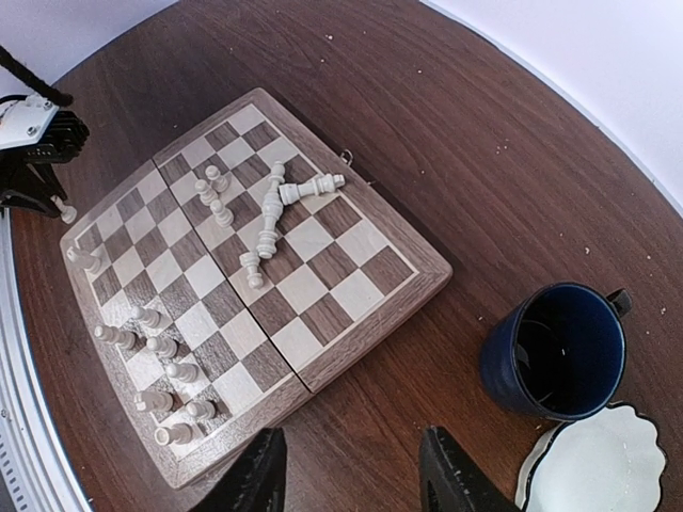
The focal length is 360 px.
The fingertips would come level with the dark blue mug near (555, 353) after a forward move of 14 centimetres.
The approach-axis offset between the TCP and the board near (368, 347) is 15 centimetres.
Distance from the claw tips to the white scalloped bowl near (599, 469) is estimated at 27 centimetres.
Relative to the end effector, the dark blue mug near (555, 353) falls on the right.
